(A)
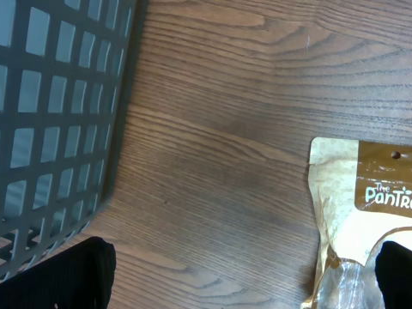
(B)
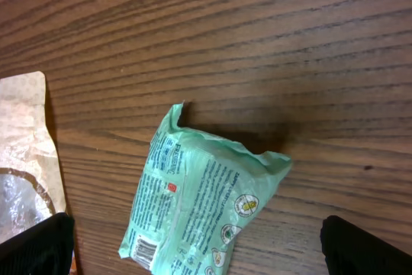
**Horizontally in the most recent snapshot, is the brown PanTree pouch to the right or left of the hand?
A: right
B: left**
B

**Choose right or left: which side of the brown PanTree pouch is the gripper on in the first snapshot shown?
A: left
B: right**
A

